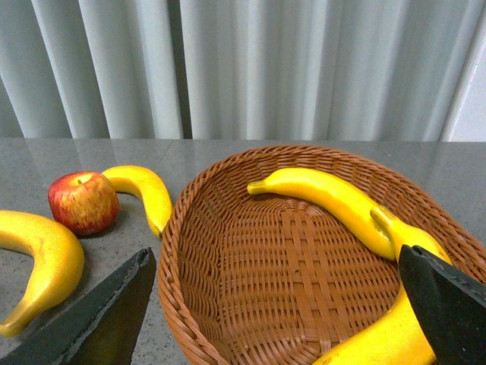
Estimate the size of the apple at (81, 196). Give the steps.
Physical size ~ 7.4 cm
Edges: (74, 172), (94, 233)
Apparent size = sqrt((94 - 74)**2 + (233 - 172)**2) = 64 px
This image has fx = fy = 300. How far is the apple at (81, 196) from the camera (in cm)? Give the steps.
Distance = focal length * physical size / apparent size = 300 * 7.4 / 64 = 34.7 cm
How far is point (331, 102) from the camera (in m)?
0.619
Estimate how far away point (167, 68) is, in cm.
56.4
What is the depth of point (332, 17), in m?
0.522
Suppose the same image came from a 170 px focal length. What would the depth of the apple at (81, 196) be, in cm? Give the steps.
Distance = focal length * physical size / apparent size = 170 * 7.4 / 64 = 19.7 cm
